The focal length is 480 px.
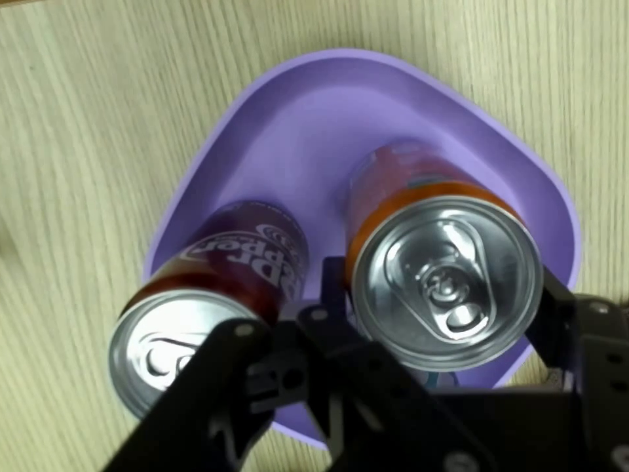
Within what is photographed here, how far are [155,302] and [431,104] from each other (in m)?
0.14

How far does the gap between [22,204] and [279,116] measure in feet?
0.45

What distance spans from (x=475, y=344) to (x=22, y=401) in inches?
10.41

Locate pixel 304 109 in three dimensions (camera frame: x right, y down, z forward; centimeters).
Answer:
(-0.5, -6.0, 22.6)

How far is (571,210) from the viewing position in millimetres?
210

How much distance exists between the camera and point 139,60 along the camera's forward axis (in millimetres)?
224

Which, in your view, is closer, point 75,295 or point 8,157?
point 8,157

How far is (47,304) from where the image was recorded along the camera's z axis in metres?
0.26

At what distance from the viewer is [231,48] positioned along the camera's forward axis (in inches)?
8.70

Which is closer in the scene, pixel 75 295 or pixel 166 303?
pixel 166 303

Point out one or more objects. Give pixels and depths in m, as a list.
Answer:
- orange can (407,166): 0.173 m
- dark red Dr Pepper can (233,262): 0.160 m

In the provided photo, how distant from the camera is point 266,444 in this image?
292 millimetres

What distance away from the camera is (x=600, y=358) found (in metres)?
0.09

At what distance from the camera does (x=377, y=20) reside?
216mm

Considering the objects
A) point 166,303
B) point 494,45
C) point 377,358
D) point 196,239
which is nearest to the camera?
point 377,358

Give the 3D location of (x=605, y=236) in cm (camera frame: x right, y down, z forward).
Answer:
(15.5, 0.1, 24.6)

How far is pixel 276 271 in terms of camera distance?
0.568ft

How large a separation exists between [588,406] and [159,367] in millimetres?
119
